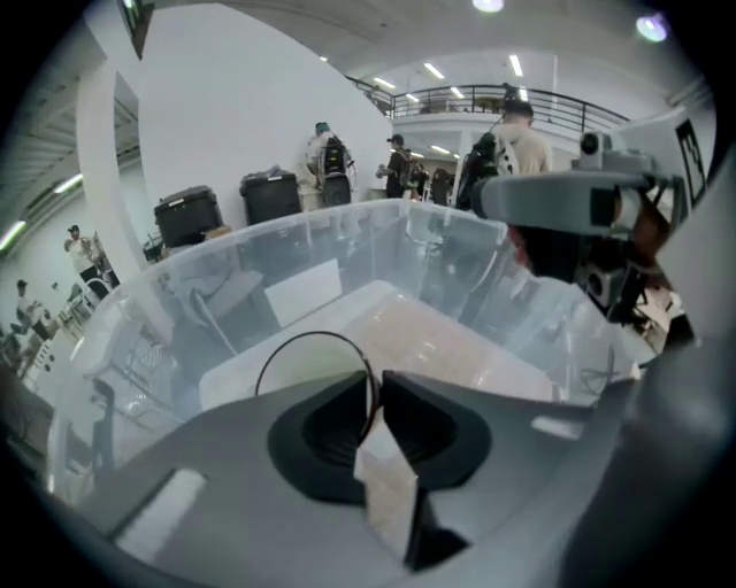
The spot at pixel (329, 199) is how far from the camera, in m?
approximately 2.113 m
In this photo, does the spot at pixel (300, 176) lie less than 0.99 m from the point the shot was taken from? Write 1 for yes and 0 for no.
0
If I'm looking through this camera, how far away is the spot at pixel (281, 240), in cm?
approximately 25.4 cm
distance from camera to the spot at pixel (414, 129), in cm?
approximately 395.5 cm
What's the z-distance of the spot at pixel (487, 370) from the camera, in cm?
approximately 33.9 cm
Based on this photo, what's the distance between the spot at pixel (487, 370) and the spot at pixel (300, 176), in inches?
approximately 111.9 in
